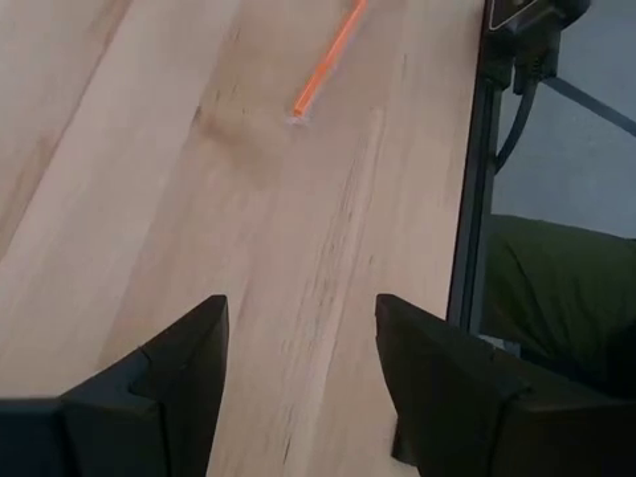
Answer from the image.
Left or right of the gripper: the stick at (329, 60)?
Confirmed: right.
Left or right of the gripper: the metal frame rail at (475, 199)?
Confirmed: right.
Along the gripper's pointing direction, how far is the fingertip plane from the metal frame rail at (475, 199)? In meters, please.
That'd be 0.144 meters.
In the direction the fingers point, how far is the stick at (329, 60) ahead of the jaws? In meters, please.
Approx. 0.158 meters.
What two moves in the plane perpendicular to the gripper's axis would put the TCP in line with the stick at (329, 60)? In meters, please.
Go 0.024 meters to the right and 0.069 meters up.
